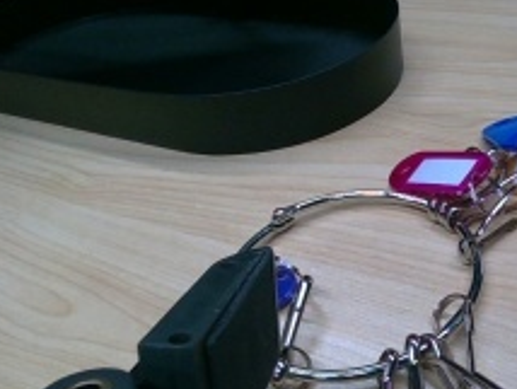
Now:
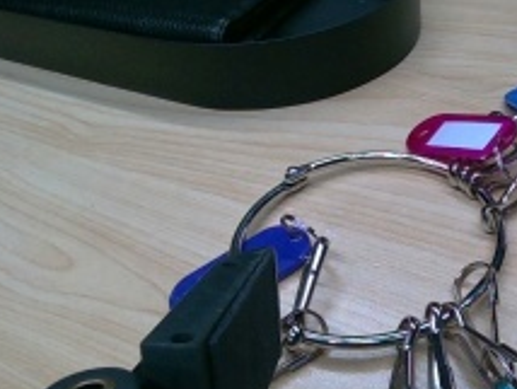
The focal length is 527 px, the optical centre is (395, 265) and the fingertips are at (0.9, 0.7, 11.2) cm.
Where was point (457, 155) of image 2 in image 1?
[436, 191]
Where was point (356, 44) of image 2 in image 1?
[342, 87]
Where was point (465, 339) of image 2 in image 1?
[443, 369]
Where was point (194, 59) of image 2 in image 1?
[189, 107]
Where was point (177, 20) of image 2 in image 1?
[173, 73]
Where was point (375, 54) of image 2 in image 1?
[361, 95]
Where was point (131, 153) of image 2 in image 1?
[128, 200]
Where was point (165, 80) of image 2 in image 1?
[161, 129]
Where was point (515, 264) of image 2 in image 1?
[492, 294]
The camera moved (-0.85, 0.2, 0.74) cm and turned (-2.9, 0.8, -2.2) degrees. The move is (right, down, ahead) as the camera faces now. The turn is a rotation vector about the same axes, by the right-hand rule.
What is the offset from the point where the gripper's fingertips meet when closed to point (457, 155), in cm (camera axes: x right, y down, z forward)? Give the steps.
Match in image 1: (436, 191)
Lens distortion: small
Without the rotation = (436, 191) rotated by (2.9, -0.8, 2.2) degrees = (432, 165)
Shift in x = 432 - 457 = -25 px
Pixels from centre = 432 - 395 = 37 px
Depth = (focal length * move right - pixels from centre * move ahead) / shift = (527 * (-0.85) - 37 * 0.74) / (-25) = (-447.95 - 27.38) / (-25) = -475.33 / (-25) = 19.0 cm
Right of the camera = (x - centre x) * depth / focal length = (457 - 395) * 19.0 / 527 = 2.2 cm
Down from the camera = (y - centre y) * depth / focal length = (155 - 265) * 19.0 / 527 = -4.0 cm
From the fingertips = (right, down, depth) - fingertips = (2.2, -4.0, 19.0) - (0.9, 0.7, 11.2) = (1.3, -4.7, 7.8) cm
Between the fingers? no
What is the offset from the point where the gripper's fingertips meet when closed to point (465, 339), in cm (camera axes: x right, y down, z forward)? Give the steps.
Match in image 1: (443, 369)
Lens distortion: small
Without the rotation = (443, 369) rotated by (2.9, -0.8, 2.2) degrees = (432, 343)
Shift in x = 432 - 465 = -33 px
Pixels from centre = 432 - 395 = 37 px
Depth = (focal length * move right - pixels from centre * move ahead) / shift = (527 * (-0.85) - 37 * 0.74) / (-33) = (-447.95 - 27.38) / (-33) = -475.33 / (-33) = 14.4 cm
Right of the camera = (x - centre x) * depth / focal length = (465 - 395) * 14.4 / 527 = 1.9 cm
Down from the camera = (y - centre y) * depth / focal length = (339 - 265) * 14.4 / 527 = 2.0 cm
From the fingertips = (right, down, depth) - fingertips = (1.9, 2.0, 14.4) - (0.9, 0.7, 11.2) = (1.0, 1.3, 3.2) cm
Between the fingers? no
